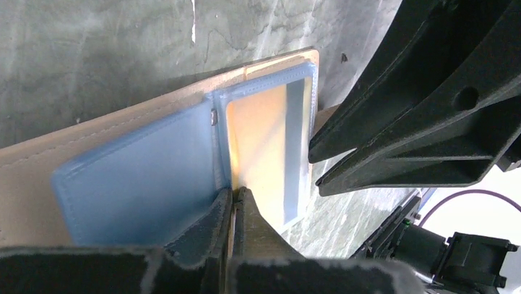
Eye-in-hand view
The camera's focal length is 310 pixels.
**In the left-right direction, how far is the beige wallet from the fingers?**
58 millimetres left

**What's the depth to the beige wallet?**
about 81 millimetres

